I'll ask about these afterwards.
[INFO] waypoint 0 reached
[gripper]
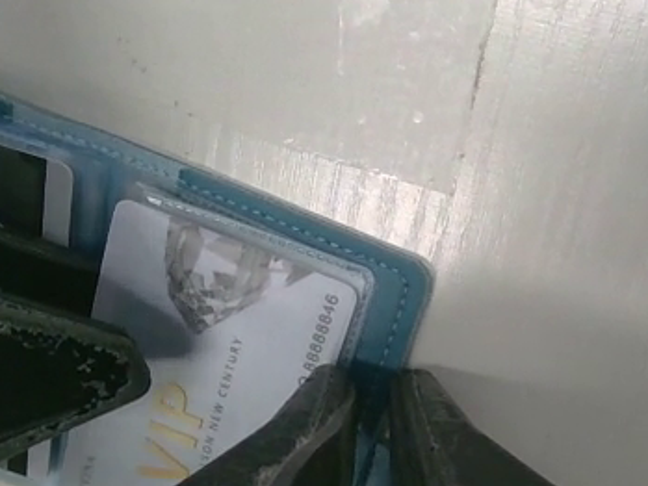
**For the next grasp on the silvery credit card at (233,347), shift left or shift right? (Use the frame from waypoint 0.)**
Measured against the claw, the silvery credit card at (233,347) lies left.

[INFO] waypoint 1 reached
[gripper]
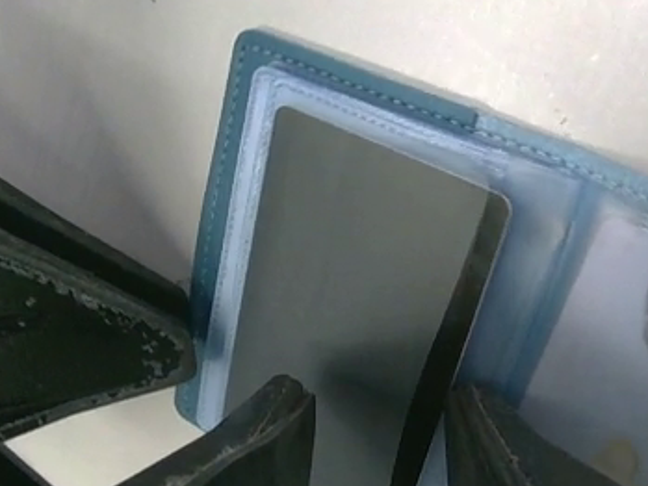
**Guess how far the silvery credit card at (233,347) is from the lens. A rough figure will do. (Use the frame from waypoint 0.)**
Looking through the camera, the silvery credit card at (233,347) is about 16 cm away.

